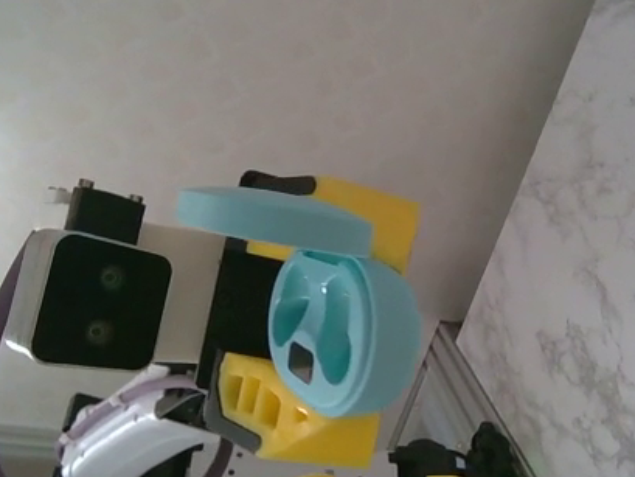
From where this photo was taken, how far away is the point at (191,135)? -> about 739 mm
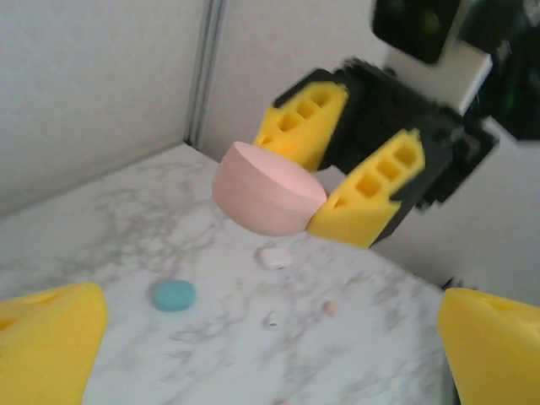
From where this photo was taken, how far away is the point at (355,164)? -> about 214 mm
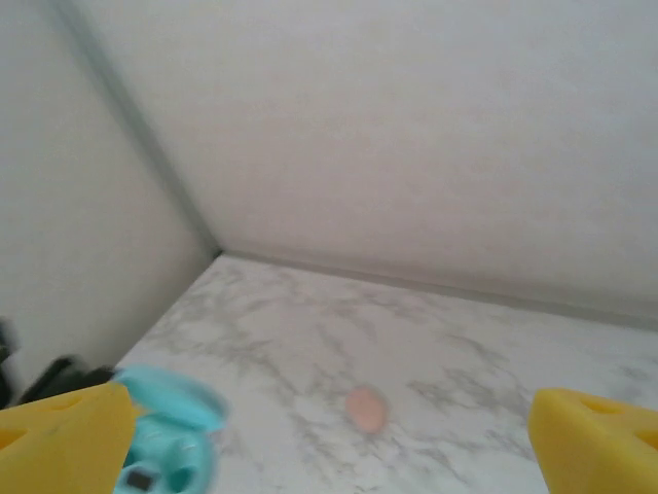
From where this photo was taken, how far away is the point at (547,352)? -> about 529 mm
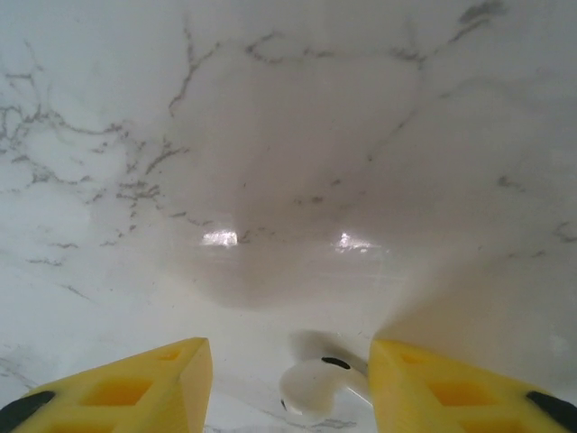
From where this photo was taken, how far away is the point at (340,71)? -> about 60 mm
